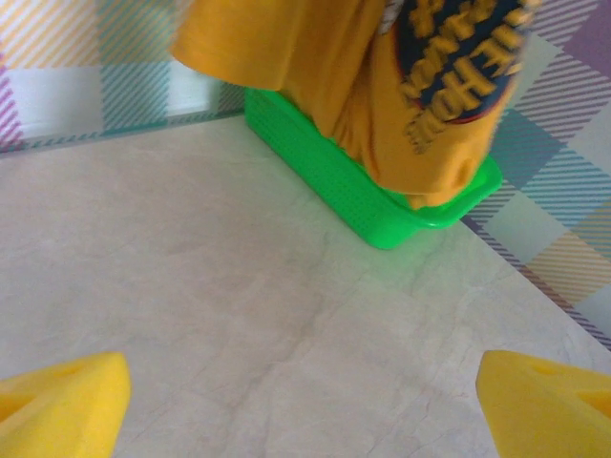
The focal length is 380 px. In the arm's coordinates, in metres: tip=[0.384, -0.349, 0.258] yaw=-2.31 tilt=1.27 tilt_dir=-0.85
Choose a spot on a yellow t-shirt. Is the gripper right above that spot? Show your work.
Yellow t-shirt: pixel (406, 80)
Spot straight below the gripper: below the picture
Error right in the picture ≈ 0.098 m
Error up in the picture ≈ 0.272 m
Picture right, in the arm's axes = (cos(yaw), sin(yaw)) = (cos(-2.31), sin(-2.31)) = (-0.674, -0.739)
Picture up, in the arm's axes = (-sin(yaw), cos(yaw)) = (0.739, -0.674)
Move = error right × picture right + error up × picture up = 0.098 × (-0.674, -0.739) + 0.272 × (0.739, -0.674) = (0.135, -0.256) m
Target = tip + move = (0.384, -0.349) + (0.135, -0.256) = (0.519, -0.605) m
Length of the move = √(0.135² + (-0.256)²) = 0.289 m
Lined up (within 0.02 m)? 0.289 ≥ 0.02, so no
